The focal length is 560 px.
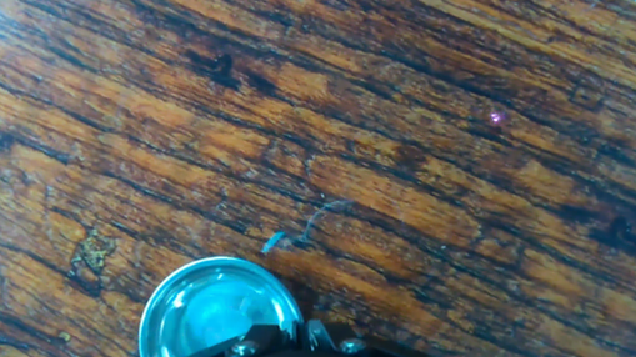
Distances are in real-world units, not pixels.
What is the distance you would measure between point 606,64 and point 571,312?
116 mm

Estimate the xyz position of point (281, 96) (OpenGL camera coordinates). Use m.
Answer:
(-0.017, 0.039, -0.271)

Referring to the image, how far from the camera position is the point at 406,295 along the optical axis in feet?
0.88

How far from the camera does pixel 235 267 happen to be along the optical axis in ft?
0.79

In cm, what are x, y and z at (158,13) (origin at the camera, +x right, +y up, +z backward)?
(-7.8, 8.0, -27.4)

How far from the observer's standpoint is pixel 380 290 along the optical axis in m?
0.27

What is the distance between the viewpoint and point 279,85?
27.1cm

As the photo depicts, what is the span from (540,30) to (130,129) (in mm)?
200

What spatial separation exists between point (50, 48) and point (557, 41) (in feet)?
0.80

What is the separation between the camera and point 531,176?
0.27 m

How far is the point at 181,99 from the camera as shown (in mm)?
274

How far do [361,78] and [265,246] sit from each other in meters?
0.09

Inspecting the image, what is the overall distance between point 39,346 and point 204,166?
0.401 ft

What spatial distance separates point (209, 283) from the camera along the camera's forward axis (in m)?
0.24

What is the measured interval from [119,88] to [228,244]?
0.09 metres

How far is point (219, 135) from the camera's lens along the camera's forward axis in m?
0.27

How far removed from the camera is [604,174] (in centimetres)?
26.3

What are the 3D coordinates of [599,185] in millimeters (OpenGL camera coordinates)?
(130, -3, -263)
